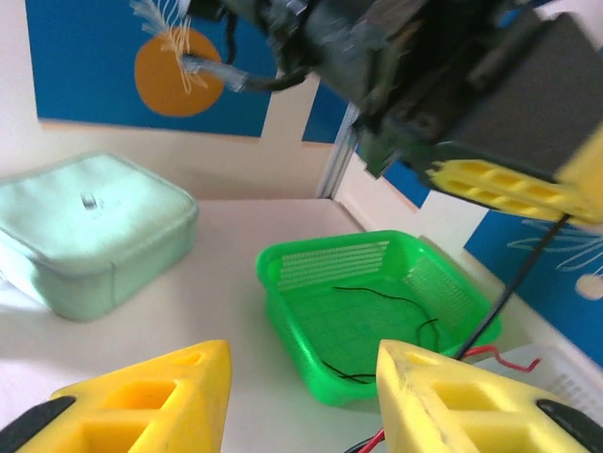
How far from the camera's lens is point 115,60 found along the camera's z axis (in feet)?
1.997

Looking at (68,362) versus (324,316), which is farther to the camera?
(324,316)

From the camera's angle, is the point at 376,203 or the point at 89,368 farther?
the point at 376,203

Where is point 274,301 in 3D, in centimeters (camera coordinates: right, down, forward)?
(-3.3, 10.0, 49.7)

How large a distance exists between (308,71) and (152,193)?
1.679 feet

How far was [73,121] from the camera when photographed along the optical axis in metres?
0.634

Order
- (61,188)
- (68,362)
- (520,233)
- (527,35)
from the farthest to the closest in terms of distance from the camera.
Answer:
(520,233) > (61,188) > (68,362) > (527,35)

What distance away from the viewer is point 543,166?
11.4cm

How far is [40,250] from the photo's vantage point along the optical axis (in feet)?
1.467

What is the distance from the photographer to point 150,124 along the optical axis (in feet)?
2.291

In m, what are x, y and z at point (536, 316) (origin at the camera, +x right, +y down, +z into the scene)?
(0.383, 0.146, 0.593)

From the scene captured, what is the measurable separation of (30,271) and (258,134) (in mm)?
512

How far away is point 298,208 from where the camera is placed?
0.888 meters

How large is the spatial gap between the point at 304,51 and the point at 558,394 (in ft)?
2.097

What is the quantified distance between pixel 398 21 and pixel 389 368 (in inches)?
3.47

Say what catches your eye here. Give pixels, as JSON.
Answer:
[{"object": "thin black wire", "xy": [371, 291]}]

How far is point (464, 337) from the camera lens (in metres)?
0.635

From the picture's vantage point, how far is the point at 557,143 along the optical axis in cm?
11.4
